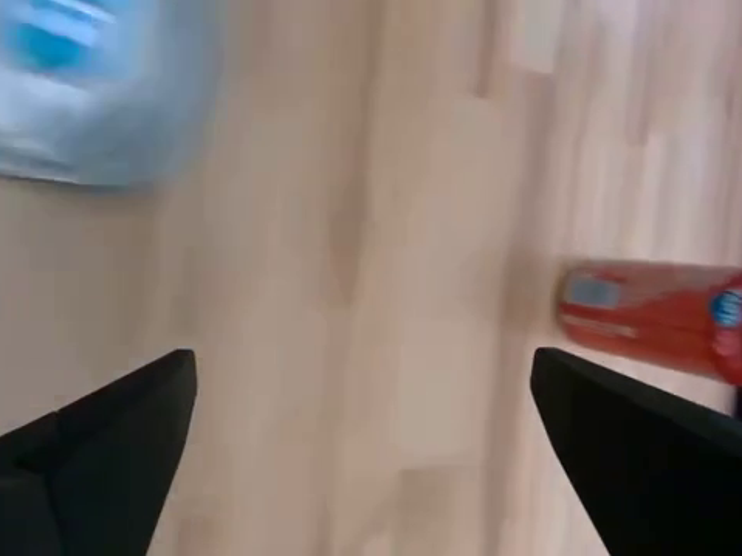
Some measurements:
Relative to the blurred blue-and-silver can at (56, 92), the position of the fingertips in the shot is lower.
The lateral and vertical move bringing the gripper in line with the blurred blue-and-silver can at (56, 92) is 11.9 centimeters left and 5.6 centimeters up.
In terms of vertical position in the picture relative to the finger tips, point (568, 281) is further up.
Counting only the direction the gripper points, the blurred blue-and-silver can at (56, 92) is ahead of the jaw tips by 12.1 centimeters.
